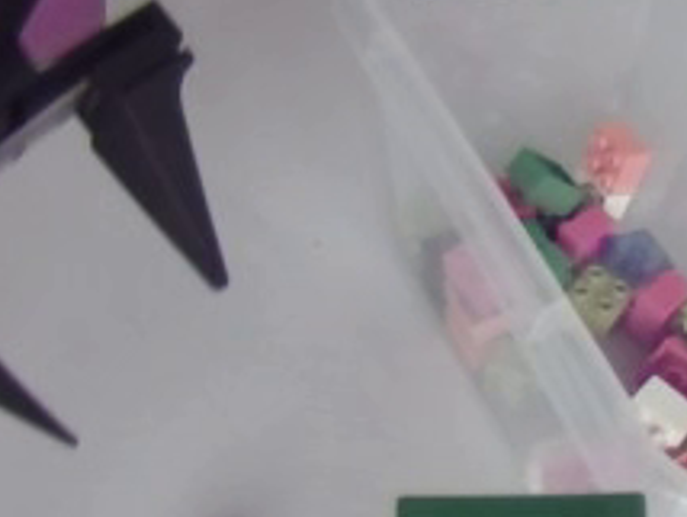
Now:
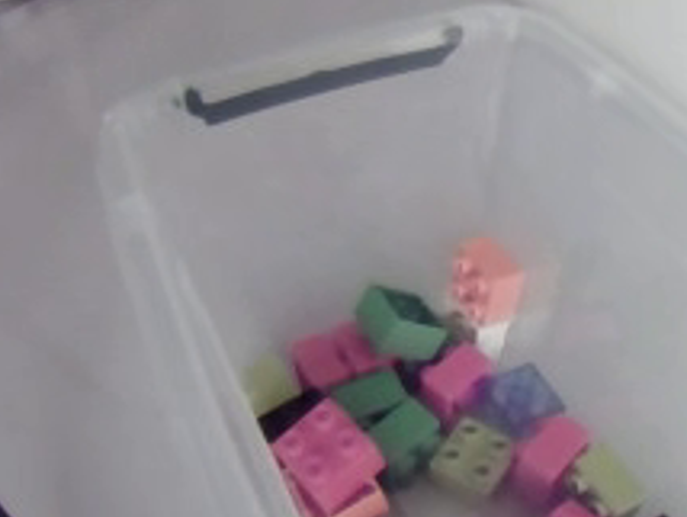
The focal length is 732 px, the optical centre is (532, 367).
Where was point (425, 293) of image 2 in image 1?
[564, 163]
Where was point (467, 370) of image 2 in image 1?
[596, 228]
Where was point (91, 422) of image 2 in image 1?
[252, 246]
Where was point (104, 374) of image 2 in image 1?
[264, 208]
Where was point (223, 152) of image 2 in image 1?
[430, 20]
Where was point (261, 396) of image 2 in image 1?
[421, 226]
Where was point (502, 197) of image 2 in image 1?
[638, 91]
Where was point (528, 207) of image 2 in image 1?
[660, 100]
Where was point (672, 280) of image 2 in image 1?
out of view
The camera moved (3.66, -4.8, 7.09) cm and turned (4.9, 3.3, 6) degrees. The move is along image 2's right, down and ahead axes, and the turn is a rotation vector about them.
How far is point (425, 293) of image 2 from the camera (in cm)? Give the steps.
In image 1: (564, 163)
Lens distortion: small
Corrected for the turn = (564, 163) rotated by (-4.9, -3.3, -6) degrees = (504, 229)
Shift in x = 504 - 425 = 79 px
Pixels from centre = 504 - 532 = -28 px
Depth = (focal length · move right - pixels from centre · move ahead) / shift = (732 · 3.66 - (-28) · 7.09) / 79 = (2679.12 - (-198.52)) / 79 = 2877.64 / 79 = 36.4 cm
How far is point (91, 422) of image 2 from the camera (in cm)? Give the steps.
In image 1: (252, 246)
Lens distortion: too large to triangulate
Depth by eye ≈ 33.8 cm
